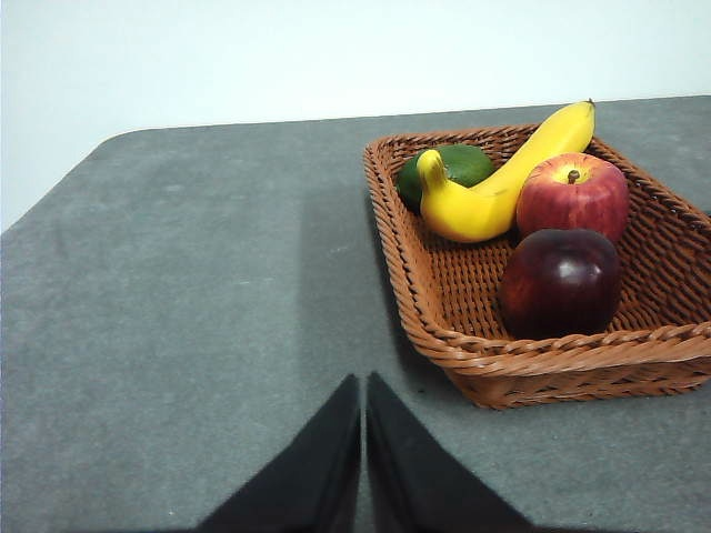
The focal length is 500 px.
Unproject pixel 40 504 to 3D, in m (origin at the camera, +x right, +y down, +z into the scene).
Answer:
(-0.146, 0.107, 0.227)

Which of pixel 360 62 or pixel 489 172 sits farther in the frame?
pixel 360 62

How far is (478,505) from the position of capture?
0.071 metres

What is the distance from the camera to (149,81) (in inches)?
25.78

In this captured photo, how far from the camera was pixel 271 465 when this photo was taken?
8.2cm

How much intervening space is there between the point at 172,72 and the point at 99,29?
0.093 meters

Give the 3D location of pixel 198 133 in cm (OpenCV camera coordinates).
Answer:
(-22.2, -18.0, 68.0)

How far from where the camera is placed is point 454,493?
0.073 metres

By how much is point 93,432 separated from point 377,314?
0.569ft

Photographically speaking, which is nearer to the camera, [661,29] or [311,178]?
[311,178]

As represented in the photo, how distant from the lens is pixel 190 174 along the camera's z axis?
553 millimetres

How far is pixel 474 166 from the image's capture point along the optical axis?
397 mm

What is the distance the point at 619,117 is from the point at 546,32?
5.79 inches

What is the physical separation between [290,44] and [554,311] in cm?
52.9

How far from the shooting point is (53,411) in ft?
0.897

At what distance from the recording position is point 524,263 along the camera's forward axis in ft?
0.890

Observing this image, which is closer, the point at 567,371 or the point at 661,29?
the point at 567,371

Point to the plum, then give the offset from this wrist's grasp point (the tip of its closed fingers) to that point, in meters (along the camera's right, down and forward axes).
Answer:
(558, 281), offset (0.098, -0.022, 0.134)

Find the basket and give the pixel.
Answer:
(444, 322)
